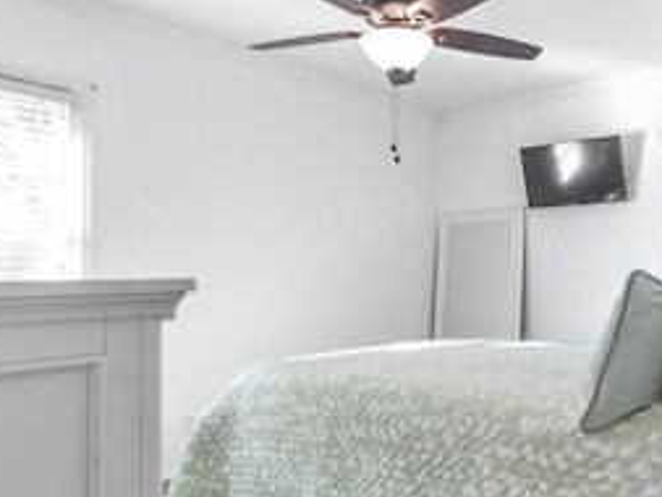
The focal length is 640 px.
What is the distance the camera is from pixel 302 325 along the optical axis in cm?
436

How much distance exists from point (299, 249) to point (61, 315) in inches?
133

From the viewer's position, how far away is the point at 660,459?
151cm

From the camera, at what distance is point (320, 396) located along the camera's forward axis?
2534 millimetres

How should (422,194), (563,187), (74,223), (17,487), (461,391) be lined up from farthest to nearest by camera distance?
1. (422,194)
2. (563,187)
3. (74,223)
4. (461,391)
5. (17,487)

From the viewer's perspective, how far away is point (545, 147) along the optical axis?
4.37 metres

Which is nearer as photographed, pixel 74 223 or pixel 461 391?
pixel 461 391

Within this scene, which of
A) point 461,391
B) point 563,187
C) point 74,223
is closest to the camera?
point 461,391

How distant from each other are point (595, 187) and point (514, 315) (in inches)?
43.9

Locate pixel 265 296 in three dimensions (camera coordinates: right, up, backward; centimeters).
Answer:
(-34, -31, -419)

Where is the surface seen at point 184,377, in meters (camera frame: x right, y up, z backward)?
(-0.73, -0.72, -3.79)

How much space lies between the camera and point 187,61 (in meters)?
3.89

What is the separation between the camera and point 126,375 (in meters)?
1.07

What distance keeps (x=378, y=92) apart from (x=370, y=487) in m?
3.21

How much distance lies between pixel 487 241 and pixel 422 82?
1.31 meters

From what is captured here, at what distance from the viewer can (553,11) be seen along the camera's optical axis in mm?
3143

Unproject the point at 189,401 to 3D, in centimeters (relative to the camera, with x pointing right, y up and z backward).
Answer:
(-71, -85, -382)

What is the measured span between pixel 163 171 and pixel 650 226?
299 centimetres

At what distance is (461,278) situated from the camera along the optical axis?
4968 mm

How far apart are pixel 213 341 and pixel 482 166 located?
2.43m

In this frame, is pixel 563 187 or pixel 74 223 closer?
pixel 74 223

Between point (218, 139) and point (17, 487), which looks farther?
point (218, 139)

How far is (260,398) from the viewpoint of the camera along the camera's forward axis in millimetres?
2794
